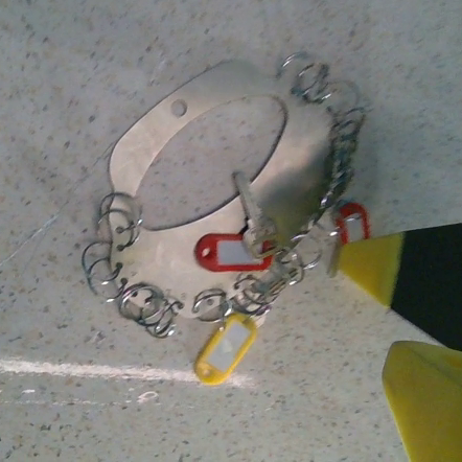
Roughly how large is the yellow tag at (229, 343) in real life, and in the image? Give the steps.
True span ≈ 4.7 cm
Edges: (202, 380), (248, 318)
Apparent span = √((248 - 202)² + (380 - 318)²) = 77 px
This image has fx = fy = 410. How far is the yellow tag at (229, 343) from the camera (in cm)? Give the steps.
Depth = focal length × true span / apparent span = 410 × 4.7 / 77 = 25.0 cm
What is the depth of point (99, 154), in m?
0.216
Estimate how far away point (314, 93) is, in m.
0.256
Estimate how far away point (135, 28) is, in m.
0.217
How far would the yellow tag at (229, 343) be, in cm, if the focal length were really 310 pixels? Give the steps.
Depth = focal length × true span / apparent span = 310 × 4.7 / 77 = 18.9 cm
